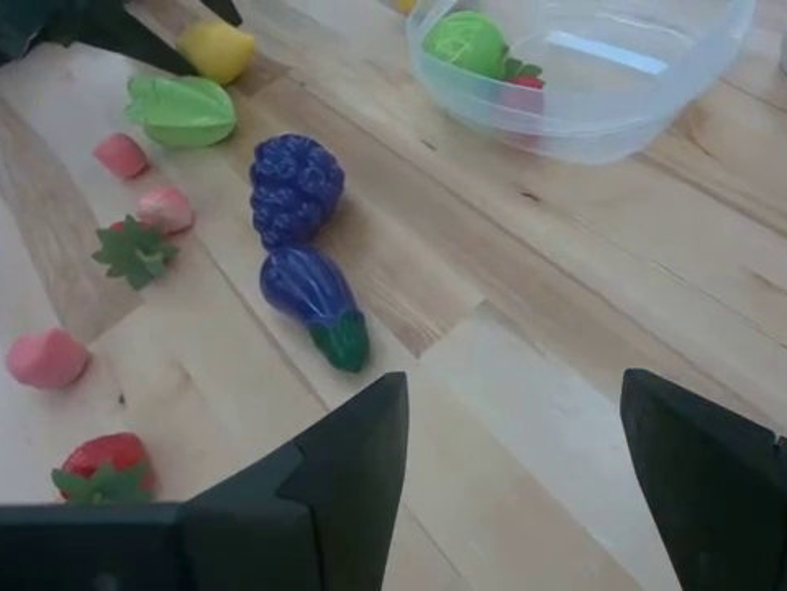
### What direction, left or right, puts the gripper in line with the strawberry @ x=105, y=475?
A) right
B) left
B)

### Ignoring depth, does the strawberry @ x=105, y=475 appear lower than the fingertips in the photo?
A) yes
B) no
A)

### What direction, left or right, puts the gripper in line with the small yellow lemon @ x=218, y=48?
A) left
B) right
A)

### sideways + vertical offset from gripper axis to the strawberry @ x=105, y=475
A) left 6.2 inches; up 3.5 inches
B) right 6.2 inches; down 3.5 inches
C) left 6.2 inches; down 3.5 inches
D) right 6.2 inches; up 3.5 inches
C)

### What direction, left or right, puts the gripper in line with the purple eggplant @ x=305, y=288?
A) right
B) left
B)

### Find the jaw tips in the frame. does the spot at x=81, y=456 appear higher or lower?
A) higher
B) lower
B)

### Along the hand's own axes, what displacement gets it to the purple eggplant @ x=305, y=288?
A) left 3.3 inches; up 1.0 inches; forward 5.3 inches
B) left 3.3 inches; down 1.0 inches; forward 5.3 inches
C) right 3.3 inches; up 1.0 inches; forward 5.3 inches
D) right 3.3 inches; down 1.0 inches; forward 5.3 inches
B)

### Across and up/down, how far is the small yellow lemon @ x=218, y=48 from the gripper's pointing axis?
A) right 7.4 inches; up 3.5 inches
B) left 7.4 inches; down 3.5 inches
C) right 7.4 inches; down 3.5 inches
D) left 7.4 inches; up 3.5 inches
D)

